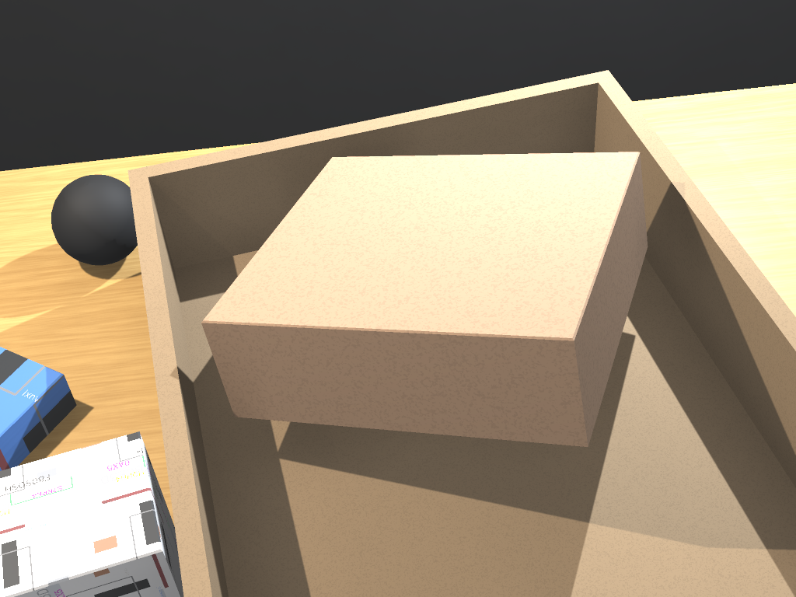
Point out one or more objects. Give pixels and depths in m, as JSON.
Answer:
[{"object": "ball", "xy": [95, 220], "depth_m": 0.662}]

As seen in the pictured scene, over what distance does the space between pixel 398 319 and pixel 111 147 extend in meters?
0.651

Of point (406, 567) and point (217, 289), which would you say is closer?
point (406, 567)

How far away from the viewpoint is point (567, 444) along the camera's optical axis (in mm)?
493

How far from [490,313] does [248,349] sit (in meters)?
0.121

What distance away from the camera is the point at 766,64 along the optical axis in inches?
41.87

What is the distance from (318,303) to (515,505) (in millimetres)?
140

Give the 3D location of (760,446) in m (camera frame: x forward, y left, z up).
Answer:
(0.558, -0.184, -0.075)

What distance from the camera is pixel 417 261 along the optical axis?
53.4 centimetres

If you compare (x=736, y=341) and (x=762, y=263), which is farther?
(x=762, y=263)

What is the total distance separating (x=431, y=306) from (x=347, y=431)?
11.7 cm

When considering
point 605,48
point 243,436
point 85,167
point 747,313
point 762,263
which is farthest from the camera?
point 605,48

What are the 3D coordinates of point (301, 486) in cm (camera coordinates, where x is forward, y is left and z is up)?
(56.1, 4.9, -9.6)

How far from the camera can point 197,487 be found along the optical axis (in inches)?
19.03

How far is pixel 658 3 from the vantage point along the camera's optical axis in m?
1.008

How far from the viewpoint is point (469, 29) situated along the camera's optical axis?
1009mm

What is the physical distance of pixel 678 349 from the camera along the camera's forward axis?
0.610m

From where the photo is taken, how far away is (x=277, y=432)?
588 millimetres
